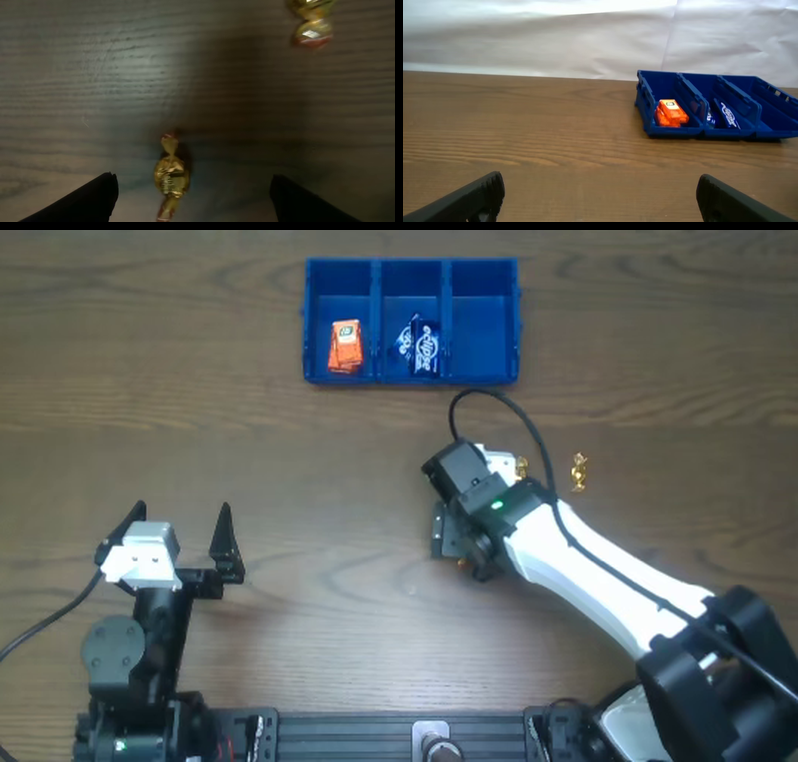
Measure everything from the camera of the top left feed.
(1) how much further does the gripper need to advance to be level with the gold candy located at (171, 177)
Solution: 1.0cm
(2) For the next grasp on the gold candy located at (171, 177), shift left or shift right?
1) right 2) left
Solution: 2
